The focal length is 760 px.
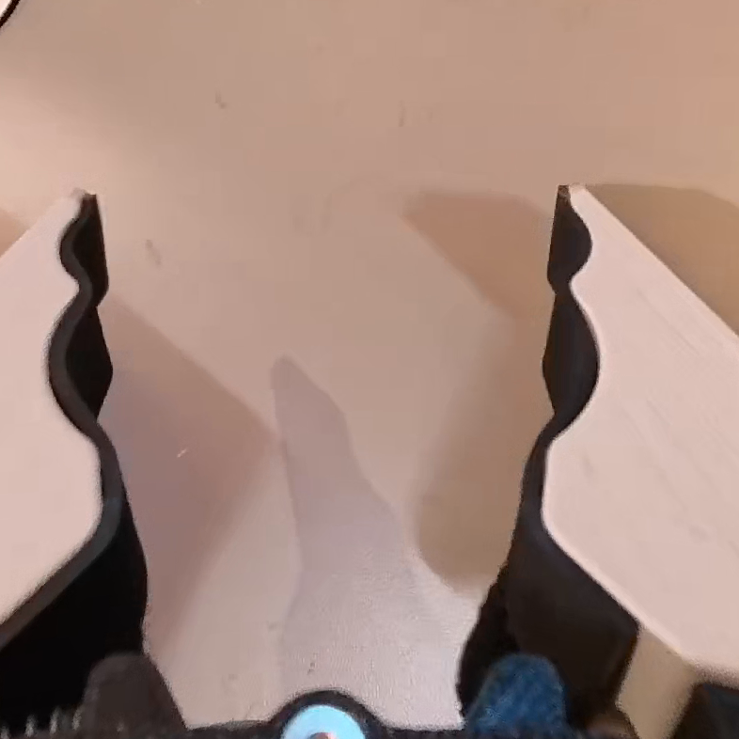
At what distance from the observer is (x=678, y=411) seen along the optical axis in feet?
0.284

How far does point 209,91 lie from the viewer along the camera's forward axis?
237 millimetres

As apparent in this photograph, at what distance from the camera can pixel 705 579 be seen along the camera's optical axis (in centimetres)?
7.1

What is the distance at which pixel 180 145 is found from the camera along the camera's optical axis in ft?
0.790

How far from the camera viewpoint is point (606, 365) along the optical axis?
92 millimetres

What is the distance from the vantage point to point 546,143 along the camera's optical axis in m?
0.156

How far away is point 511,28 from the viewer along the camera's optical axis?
16.7 cm

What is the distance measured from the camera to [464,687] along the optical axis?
14.9 cm

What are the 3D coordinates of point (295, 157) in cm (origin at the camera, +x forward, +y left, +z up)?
(20.5, 2.1, 6.2)

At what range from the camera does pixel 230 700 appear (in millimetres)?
184

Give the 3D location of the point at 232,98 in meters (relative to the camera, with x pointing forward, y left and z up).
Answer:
(0.228, 0.044, 0.088)
